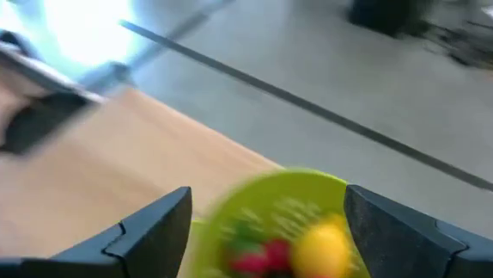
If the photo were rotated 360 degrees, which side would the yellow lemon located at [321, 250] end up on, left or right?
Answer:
right
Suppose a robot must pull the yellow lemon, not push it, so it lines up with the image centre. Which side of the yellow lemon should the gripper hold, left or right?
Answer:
left
